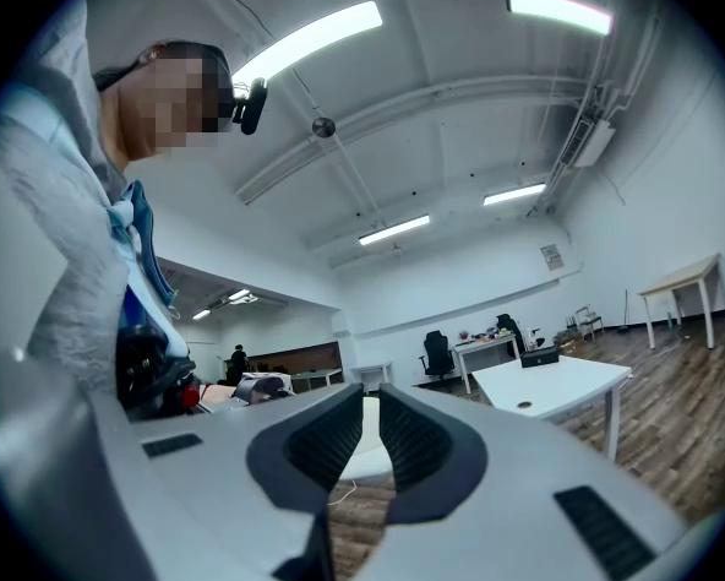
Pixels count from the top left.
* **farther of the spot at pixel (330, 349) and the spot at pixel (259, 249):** spot at pixel (330, 349)
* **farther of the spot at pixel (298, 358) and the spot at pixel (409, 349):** spot at pixel (298, 358)
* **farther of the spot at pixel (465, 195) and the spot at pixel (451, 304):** spot at pixel (451, 304)
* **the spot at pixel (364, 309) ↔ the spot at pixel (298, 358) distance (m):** 2.2
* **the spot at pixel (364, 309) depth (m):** 4.1
